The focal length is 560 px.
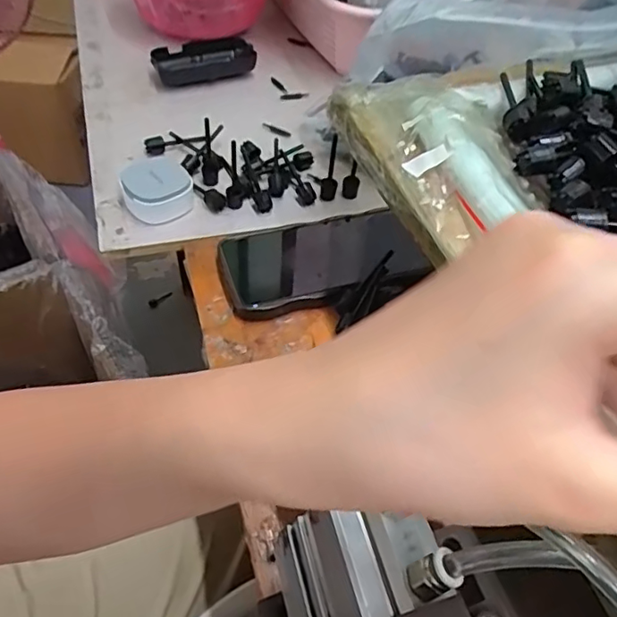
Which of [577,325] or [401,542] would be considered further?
[401,542]

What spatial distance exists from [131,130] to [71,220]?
0.580m

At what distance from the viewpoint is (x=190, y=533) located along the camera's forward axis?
0.449 metres

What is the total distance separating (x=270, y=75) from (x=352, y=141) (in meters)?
0.333

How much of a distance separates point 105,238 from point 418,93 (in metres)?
0.263

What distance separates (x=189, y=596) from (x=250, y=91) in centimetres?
49.2

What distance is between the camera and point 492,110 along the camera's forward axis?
32.1 cm

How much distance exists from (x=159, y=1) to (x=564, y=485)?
2.129ft

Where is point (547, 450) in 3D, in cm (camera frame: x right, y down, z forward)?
(5.0, 3.0, 11.6)

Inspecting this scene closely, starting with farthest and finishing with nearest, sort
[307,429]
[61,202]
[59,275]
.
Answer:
[61,202], [59,275], [307,429]

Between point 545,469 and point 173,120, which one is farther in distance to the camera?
point 173,120

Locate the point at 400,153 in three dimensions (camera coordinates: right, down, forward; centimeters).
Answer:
(5.0, -8.5, 30.6)

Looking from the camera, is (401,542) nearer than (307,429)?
No

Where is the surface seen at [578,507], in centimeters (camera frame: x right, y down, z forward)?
(5.8, 4.2, 11.8)

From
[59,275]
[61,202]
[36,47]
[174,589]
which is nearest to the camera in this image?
[174,589]

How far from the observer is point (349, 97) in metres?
0.344

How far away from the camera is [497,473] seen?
119mm

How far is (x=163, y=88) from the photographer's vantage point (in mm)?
595

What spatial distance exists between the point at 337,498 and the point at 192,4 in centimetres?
60.4

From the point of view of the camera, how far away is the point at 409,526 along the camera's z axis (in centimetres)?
22.8

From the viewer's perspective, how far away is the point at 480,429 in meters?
0.117

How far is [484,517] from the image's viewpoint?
0.127 meters

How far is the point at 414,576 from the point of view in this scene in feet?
0.686
